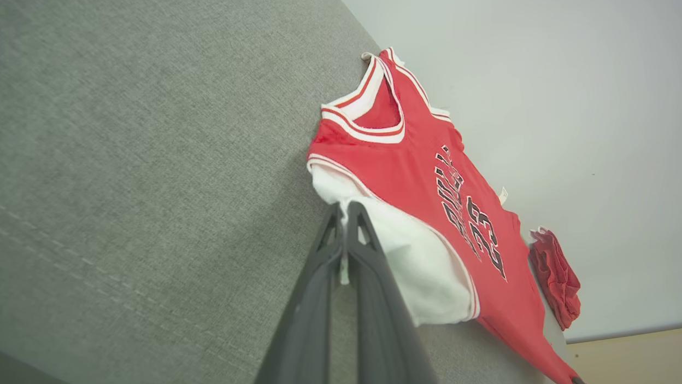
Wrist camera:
Prompt: What distance separates the point at [597, 56] from the point at [423, 175] in centimetres? No need to be exact.
Response: Roughly 57 centimeters.

Prompt: In this picture, how far from the camera is the point at [190, 185] in centimetres? No need to be exact.
Response: 14 centimeters or so.

Prompt: what depth is the point at [514, 179] at
Answer in centimetres. No need to be exact.
Response: Looks like 74 centimeters.

Prompt: How far away from the viewer does the point at [423, 175] sit in centimetres? No need to be exact.
Response: The point at [423, 175] sits about 27 centimeters away.

